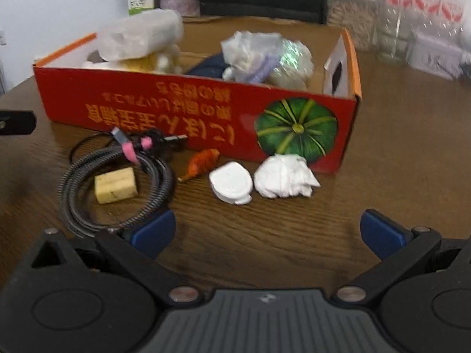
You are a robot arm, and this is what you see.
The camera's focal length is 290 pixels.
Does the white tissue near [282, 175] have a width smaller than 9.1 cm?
yes
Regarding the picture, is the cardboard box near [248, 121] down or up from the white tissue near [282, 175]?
up
